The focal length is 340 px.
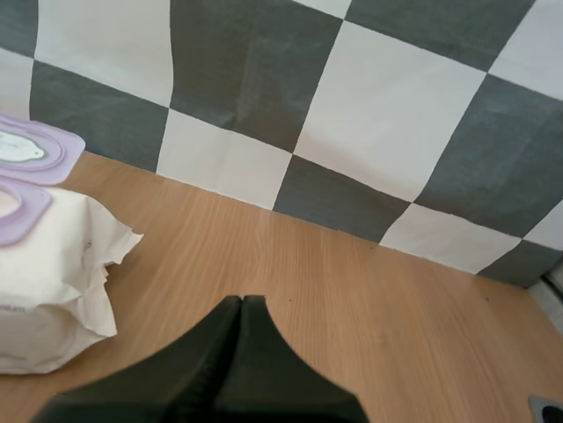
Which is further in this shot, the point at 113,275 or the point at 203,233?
the point at 203,233

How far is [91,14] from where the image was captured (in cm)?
34.4

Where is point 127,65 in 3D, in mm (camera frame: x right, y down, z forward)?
(-172, -164, 372)

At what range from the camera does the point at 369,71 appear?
33.5cm

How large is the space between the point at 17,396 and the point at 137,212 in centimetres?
19.4

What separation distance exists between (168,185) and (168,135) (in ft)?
0.20

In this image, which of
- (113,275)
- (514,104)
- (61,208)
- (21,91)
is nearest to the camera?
(61,208)

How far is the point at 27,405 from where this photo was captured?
192 millimetres

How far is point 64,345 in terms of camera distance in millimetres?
193

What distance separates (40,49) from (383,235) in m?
0.46

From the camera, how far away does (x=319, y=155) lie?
40.0 centimetres

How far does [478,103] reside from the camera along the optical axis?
35.1cm

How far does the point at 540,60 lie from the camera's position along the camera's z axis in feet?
1.08

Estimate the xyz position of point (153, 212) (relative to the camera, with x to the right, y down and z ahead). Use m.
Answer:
(-0.140, -0.002, 0.366)

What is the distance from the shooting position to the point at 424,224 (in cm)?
44.0

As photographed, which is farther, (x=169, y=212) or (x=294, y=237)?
(x=294, y=237)

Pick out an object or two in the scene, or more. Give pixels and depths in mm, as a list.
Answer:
- pack (53, 282): 182 mm

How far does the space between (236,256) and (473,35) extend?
0.31 m
